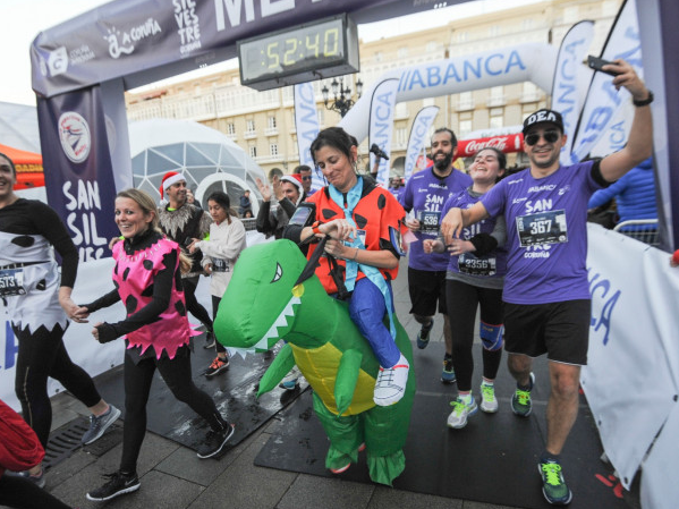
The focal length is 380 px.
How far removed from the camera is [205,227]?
415 cm

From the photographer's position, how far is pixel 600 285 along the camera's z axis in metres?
3.07

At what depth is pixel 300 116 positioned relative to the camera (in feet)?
21.4

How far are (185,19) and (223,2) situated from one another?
44 cm

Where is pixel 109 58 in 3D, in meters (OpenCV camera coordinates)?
(-2.47, -2.10, 4.06)

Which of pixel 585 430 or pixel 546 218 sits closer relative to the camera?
pixel 546 218

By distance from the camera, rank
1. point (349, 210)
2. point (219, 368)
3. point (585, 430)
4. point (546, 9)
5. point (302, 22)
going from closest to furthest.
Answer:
point (349, 210) < point (585, 430) < point (302, 22) < point (219, 368) < point (546, 9)

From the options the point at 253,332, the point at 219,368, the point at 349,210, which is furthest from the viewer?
the point at 219,368

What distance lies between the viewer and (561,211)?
2.18 m

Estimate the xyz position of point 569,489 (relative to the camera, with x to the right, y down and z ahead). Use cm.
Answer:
(129, 133, 218)

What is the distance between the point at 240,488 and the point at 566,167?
278cm

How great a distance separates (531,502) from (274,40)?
389cm

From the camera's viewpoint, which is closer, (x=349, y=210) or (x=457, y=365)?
(x=349, y=210)

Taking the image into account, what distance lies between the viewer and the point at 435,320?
508cm

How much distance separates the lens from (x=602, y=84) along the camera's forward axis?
4.47m

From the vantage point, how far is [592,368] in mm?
2916

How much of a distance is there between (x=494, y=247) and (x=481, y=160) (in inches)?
31.6

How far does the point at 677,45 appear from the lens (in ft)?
7.29

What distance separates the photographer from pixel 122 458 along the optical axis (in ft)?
7.63

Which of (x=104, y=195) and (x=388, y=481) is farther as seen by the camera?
(x=104, y=195)

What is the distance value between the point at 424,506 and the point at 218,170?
1838cm

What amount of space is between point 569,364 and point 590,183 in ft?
3.28

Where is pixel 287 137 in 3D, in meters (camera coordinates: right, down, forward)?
(-5.40, -11.90, 39.18)
